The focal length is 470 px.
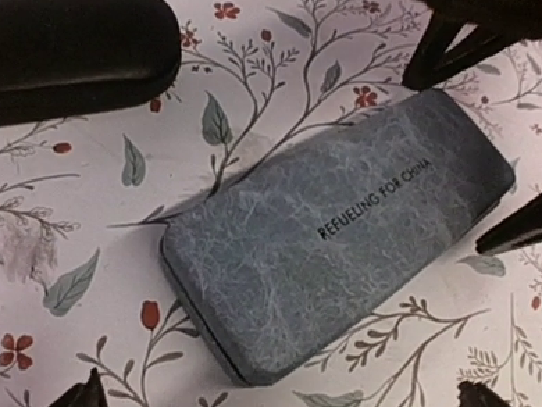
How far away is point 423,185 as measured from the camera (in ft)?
0.627

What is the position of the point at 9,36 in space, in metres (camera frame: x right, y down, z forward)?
(-0.114, -0.071, 0.176)

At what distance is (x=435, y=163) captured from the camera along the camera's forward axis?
0.651 ft

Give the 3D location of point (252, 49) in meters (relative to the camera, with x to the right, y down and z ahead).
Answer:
(-0.011, -0.085, 0.252)

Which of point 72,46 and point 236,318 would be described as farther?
point 72,46

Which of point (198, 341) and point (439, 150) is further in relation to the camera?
point (439, 150)

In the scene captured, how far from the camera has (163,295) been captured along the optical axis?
0.179 m

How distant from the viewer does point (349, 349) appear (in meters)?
0.187

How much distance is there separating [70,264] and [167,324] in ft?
0.148

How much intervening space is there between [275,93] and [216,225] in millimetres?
104

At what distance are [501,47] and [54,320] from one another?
240mm

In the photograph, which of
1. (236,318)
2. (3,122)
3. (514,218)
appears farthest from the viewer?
(3,122)

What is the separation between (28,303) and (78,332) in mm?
23

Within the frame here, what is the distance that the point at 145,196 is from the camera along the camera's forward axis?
0.196m

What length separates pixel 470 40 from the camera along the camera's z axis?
0.219m

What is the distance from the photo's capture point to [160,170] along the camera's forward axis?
0.204 meters

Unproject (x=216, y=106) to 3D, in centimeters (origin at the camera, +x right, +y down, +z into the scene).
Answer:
(-2.7, -4.7, 22.7)

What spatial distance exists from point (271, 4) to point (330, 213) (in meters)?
0.163

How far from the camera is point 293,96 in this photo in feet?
0.795

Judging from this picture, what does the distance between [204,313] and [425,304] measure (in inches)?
4.19

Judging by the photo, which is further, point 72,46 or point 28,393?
point 72,46

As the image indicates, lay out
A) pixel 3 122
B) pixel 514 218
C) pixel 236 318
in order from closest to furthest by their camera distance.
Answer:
1. pixel 236 318
2. pixel 514 218
3. pixel 3 122

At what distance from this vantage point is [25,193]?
0.599 feet
